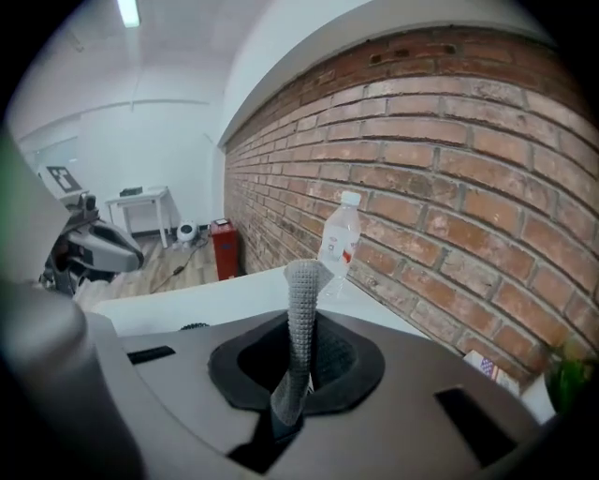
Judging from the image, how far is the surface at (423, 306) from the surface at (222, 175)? Looks like 266.0 cm.
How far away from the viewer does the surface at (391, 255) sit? The depth is 27.9 cm.
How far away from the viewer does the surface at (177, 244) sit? The surface at (177, 244) sits about 167.6 cm away.
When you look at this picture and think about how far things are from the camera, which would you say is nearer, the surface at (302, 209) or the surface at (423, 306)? The nearer one is the surface at (423, 306).
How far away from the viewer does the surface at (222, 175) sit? About 203.9 cm from the camera.
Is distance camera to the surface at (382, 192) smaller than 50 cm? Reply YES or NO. YES
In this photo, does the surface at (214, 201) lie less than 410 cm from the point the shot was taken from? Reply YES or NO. YES
